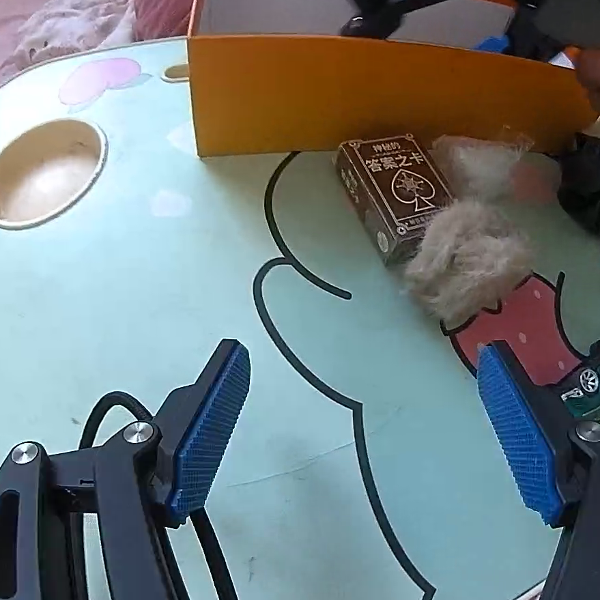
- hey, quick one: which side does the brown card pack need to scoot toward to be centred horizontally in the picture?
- left
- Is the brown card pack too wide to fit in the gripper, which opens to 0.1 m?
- no
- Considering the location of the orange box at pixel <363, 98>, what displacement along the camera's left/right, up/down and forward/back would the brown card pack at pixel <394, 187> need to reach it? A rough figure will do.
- 0.01 m to the left; 0.04 m up; 0.01 m forward
